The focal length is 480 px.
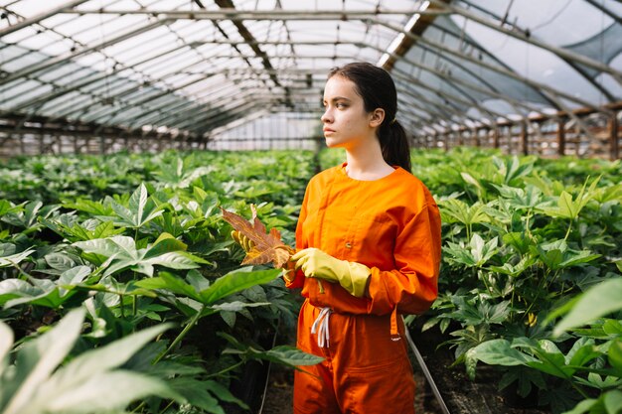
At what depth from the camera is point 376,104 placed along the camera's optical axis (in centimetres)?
145

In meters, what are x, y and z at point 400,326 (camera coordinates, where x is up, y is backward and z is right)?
(-0.37, -1.52, 0.28)

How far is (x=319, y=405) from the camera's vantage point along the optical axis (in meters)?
1.52

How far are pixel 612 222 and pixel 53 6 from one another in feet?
33.8

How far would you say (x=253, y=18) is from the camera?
367 inches

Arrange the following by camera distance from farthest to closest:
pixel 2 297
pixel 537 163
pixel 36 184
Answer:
1. pixel 537 163
2. pixel 36 184
3. pixel 2 297

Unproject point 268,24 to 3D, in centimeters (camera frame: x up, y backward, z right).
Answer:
(518, -1371, -120)

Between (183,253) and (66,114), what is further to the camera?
(66,114)

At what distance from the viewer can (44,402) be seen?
497 mm

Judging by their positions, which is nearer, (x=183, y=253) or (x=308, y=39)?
(x=183, y=253)

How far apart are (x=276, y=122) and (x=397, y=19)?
75.6 feet

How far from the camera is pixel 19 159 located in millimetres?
7414

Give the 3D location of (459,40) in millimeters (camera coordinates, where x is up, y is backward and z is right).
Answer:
(3628, -10516, 3228)

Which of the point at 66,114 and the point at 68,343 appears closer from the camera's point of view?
the point at 68,343

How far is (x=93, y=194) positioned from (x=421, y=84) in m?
12.9

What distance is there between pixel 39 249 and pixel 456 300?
1363mm

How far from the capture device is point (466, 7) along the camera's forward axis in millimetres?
10125

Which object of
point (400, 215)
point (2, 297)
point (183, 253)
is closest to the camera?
point (2, 297)

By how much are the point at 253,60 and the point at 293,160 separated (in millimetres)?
11857

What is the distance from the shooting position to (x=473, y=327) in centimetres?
170

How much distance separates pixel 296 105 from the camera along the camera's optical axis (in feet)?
105

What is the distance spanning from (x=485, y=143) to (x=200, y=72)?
1210 centimetres

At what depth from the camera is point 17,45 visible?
11109 millimetres
